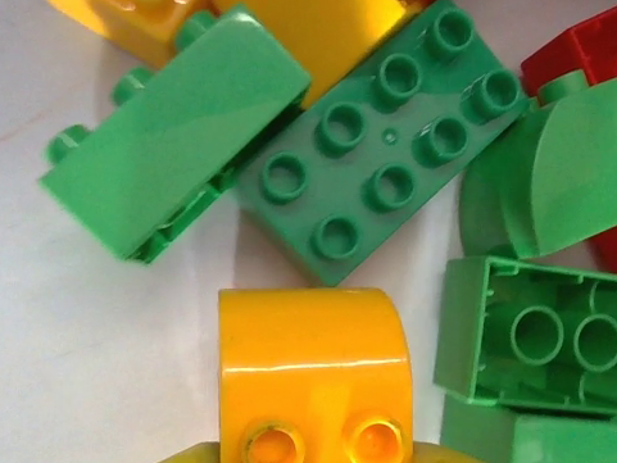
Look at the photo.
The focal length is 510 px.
End to end, the green studded brick at (385, 145) spans about 6.3 cm.
To grasp the green studded brick at (385, 145), the gripper must open about 3.0 cm.
The estimated depth of the rounded yellow brick at (312, 363) from the camera is 7.7 cm.
From the lens, the green studded brick at (385, 145) is about 10.5 cm away.
